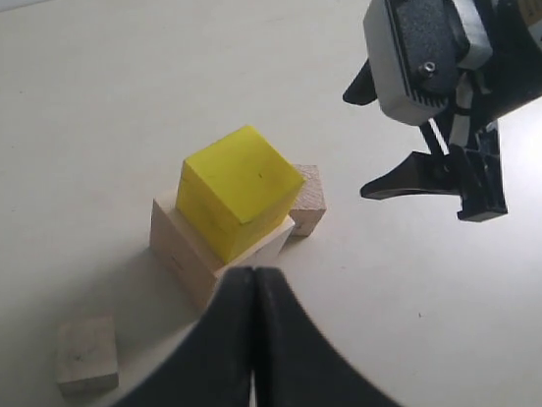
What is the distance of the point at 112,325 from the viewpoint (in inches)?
13.72

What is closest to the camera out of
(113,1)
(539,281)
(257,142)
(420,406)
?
(257,142)

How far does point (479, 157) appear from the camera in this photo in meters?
0.27

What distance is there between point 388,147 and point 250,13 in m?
0.26

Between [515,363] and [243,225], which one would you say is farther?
[515,363]

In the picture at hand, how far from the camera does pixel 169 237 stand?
14.85 inches

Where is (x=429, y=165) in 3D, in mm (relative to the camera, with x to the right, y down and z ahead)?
(92, -22, 286)

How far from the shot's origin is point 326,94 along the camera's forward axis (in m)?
0.58

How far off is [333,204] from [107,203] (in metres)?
0.22

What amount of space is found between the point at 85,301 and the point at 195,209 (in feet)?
0.43

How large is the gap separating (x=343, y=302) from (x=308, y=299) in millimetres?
32

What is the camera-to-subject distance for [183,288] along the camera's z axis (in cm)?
41.0

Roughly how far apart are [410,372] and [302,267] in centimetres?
12.4

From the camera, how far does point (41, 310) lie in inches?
14.96

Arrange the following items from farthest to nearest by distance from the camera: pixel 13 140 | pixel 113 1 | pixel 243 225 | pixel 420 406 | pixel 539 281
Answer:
pixel 113 1 > pixel 539 281 > pixel 13 140 > pixel 420 406 > pixel 243 225

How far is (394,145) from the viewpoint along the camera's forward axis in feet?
1.85

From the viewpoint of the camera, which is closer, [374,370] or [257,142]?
[257,142]

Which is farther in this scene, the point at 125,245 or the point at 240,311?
the point at 125,245

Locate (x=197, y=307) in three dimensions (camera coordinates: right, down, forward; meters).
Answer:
(-0.061, 0.085, 0.404)

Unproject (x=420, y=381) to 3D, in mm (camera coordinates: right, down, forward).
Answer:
(125, 148, 423)

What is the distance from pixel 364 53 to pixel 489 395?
16.65 inches

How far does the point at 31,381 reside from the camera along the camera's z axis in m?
0.35

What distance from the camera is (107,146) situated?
473 mm
